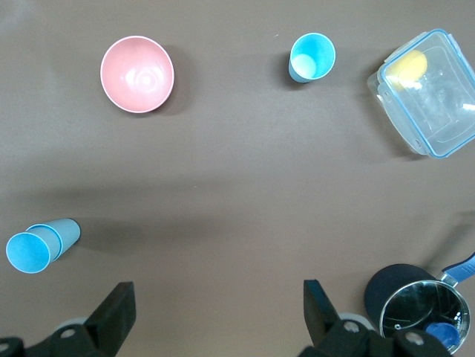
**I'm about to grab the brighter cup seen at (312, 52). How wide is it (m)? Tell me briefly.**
To fit around the brighter cup seen at (312, 52), the fingers should spread 0.086 metres.

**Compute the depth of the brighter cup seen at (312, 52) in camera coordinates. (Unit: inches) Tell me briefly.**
The brighter cup seen at (312, 52) appears at a camera distance of 21.6 inches.

